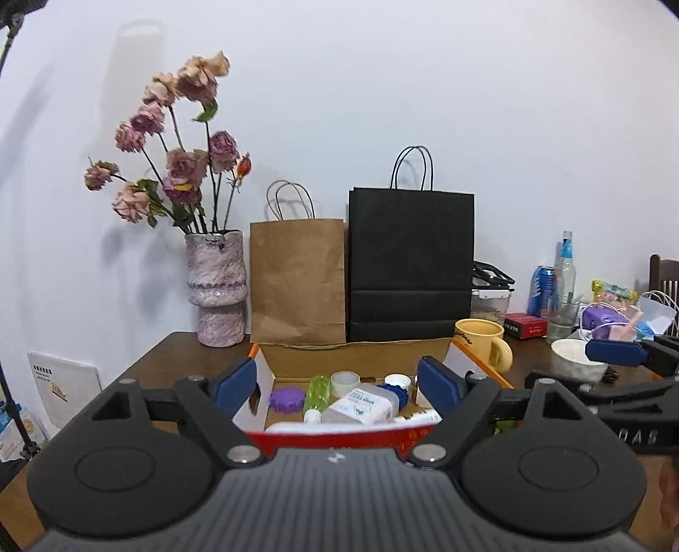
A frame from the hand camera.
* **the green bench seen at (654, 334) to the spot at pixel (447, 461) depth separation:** green bench not found
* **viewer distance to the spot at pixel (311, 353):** 19 inches
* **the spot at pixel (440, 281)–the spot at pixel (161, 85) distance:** 26 inches
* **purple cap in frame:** yes
